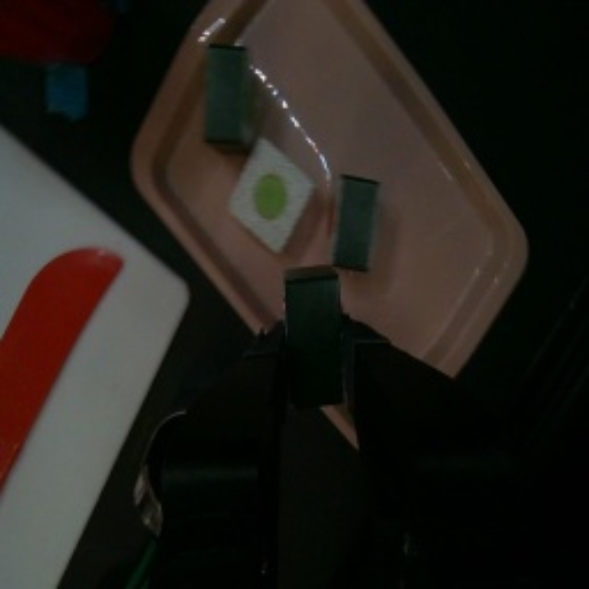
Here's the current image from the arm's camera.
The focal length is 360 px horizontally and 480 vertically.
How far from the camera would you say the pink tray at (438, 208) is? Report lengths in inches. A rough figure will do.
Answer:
Close to 9 in.
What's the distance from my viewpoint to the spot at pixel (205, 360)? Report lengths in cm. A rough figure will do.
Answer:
24 cm or so.
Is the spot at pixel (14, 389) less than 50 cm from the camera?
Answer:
Yes.
